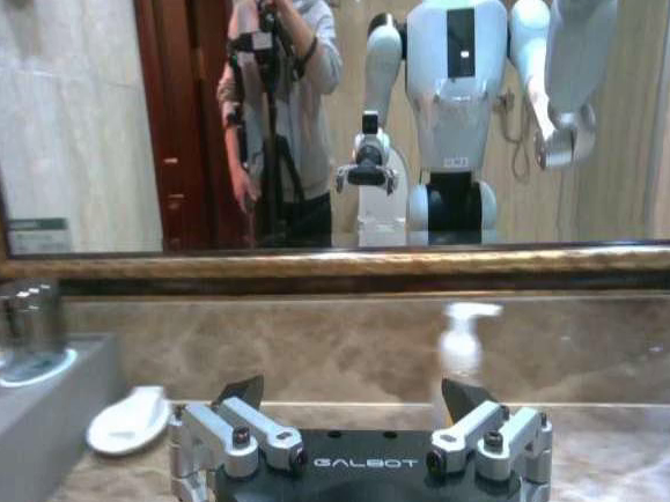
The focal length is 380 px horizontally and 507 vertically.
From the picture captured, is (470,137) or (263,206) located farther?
(263,206)

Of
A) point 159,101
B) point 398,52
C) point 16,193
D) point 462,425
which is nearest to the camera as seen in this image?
point 462,425

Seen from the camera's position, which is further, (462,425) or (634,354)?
(634,354)

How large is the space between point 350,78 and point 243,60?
141.2 centimetres

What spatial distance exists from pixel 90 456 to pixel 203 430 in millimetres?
468

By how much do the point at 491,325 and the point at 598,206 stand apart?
2455 mm

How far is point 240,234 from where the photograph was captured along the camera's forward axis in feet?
6.119

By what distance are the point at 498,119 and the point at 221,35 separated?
179.9 centimetres

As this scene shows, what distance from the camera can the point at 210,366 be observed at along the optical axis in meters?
0.554

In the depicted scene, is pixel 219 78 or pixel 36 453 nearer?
pixel 36 453

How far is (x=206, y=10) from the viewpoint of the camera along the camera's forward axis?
1738mm

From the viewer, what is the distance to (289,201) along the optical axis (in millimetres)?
1522

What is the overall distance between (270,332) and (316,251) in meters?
0.113

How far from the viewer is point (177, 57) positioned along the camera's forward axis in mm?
1724

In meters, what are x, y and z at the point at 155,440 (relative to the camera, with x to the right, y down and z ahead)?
(-0.245, 0.194, 0.503)

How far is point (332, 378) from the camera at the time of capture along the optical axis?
1.774 ft

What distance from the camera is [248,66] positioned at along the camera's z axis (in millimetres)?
1437

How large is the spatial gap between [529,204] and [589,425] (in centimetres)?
244.9

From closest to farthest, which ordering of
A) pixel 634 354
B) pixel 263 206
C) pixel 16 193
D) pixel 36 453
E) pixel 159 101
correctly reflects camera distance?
pixel 36 453, pixel 634 354, pixel 16 193, pixel 263 206, pixel 159 101

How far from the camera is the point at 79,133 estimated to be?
85.2 centimetres

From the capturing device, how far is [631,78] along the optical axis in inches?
85.67

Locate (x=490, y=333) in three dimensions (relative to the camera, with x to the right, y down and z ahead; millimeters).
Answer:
(212, 85, 510)

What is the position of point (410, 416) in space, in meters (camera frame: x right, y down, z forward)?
(0.105, 0.174, 0.518)
